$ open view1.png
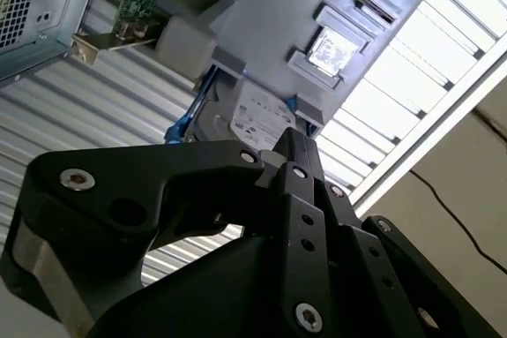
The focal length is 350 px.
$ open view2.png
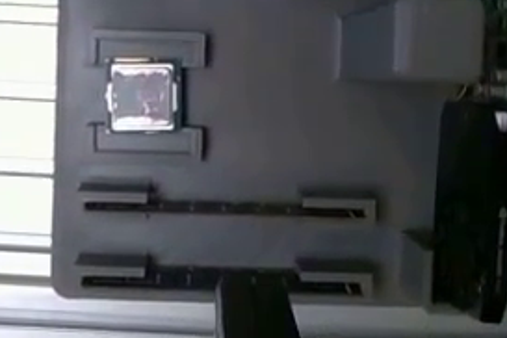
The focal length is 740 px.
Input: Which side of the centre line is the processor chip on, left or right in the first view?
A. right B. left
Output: A
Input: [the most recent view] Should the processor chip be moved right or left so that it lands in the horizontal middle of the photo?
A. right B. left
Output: A
